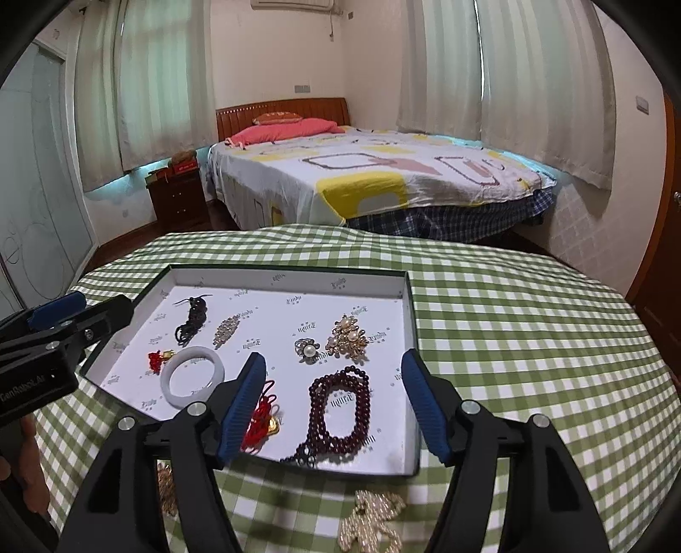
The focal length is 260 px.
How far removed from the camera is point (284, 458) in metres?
0.16

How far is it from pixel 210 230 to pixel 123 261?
1.50m

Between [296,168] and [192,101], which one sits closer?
[296,168]

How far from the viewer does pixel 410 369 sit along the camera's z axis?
0.347 feet

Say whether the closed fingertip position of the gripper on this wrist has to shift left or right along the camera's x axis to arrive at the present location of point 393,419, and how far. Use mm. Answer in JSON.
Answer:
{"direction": "right", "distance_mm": 47}

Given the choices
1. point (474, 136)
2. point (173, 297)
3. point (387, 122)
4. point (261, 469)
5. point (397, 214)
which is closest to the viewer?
point (261, 469)

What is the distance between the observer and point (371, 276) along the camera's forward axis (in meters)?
0.29

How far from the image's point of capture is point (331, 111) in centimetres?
228.6

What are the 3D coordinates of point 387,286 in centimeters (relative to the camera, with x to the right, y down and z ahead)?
(6.3, -0.6, 29.1)

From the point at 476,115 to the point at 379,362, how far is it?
1.79 m

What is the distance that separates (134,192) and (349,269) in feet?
8.14

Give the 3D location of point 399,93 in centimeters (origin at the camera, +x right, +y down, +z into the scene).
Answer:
(57.6, -169.7, 170.2)

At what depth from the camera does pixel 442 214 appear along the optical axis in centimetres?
65.2

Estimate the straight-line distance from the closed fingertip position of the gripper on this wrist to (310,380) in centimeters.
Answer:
9.9

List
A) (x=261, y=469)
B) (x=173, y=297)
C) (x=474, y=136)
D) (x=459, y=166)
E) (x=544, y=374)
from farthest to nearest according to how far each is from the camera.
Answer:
1. (x=474, y=136)
2. (x=459, y=166)
3. (x=173, y=297)
4. (x=544, y=374)
5. (x=261, y=469)

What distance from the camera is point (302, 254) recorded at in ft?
1.24

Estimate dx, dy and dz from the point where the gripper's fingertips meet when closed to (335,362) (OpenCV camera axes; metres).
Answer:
(0.002, 0.027, 0.102)

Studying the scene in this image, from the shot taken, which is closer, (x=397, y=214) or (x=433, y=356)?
(x=433, y=356)

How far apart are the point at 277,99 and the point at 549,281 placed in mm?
2679

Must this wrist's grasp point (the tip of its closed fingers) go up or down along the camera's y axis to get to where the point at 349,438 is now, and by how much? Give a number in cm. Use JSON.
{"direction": "down", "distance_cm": 6.8}

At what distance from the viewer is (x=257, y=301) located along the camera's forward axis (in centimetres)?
30.6

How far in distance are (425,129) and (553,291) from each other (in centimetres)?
179.6

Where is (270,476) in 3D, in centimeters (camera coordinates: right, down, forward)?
(-4.4, 13.3, 15.0)

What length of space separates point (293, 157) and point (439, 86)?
4.630ft

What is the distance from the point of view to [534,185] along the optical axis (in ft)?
2.94

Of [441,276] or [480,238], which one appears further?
[480,238]

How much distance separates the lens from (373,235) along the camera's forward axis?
478mm
